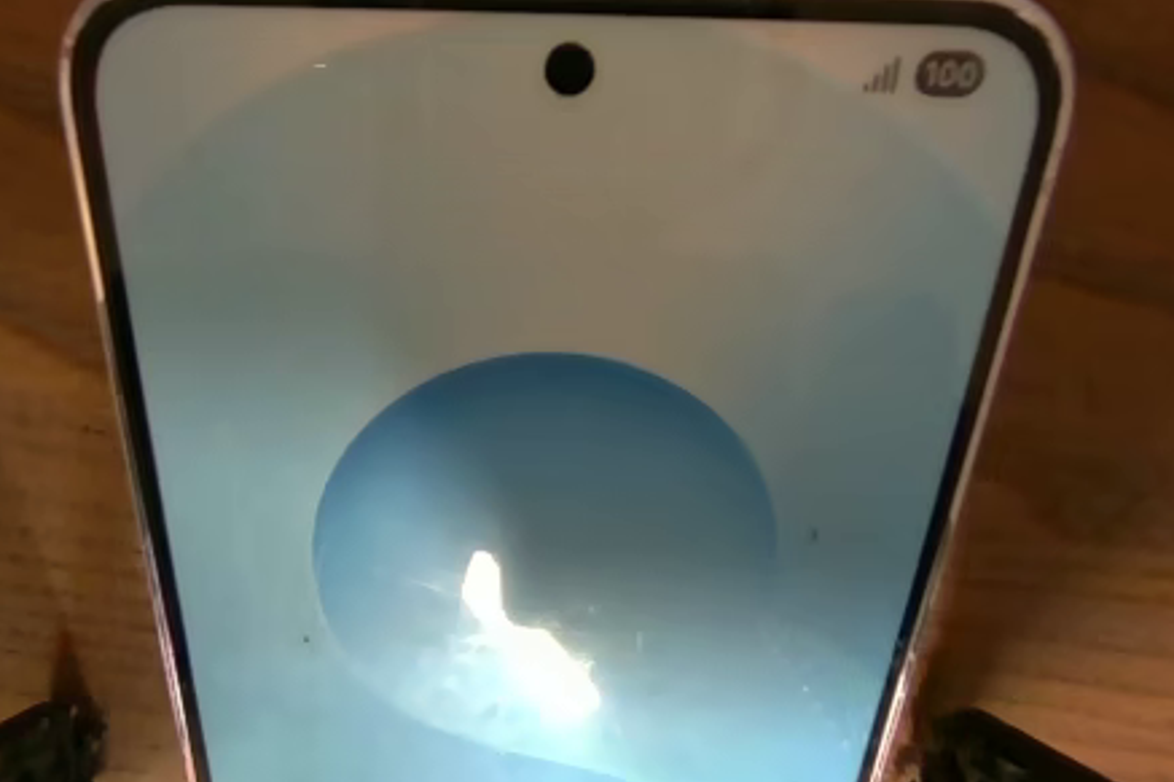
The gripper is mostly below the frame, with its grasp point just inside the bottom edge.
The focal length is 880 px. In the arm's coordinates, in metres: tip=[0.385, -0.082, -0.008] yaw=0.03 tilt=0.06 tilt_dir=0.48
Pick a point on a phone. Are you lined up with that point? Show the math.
Phone: at (565, 237)
Spot straight below the gripper: (495, 760)
Gap right in the image ≈ 0.005 m
Gap up in the image ≈ 0.057 m
Image right, in the arm's axes = (cos(yaw), sin(yaw)) = (cos(0.03), sin(0.03)) = (1.000, 0.030)
Image up, in the arm's axes = (-sin(yaw), cos(yaw)) = (-0.030, 1.000)
Move = gap right * image right + gap up * image up = 0.005 * (1.000, 0.030) + 0.057 * (-0.030, 1.000) = (0.003, 0.057) m
New position = tip + move = (0.385, -0.082) + (0.003, 0.057) = (0.388, -0.025) m
Distance to move = sqrt(0.003^2 + 0.057^2) = 0.057 m
Lined up (within 0.02 m)? 0.057 >= 0.02, so no
